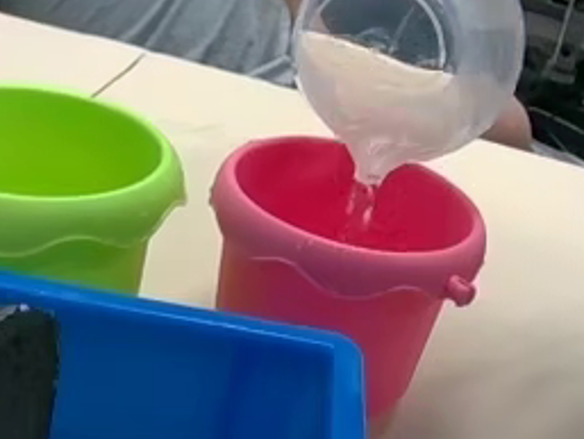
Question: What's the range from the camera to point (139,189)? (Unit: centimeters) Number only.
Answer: 31.9

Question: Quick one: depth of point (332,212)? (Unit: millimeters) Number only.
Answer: 396

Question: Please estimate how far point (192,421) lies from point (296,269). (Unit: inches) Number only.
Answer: 2.5

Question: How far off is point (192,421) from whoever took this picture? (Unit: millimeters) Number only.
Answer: 289

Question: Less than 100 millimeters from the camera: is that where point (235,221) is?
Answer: no

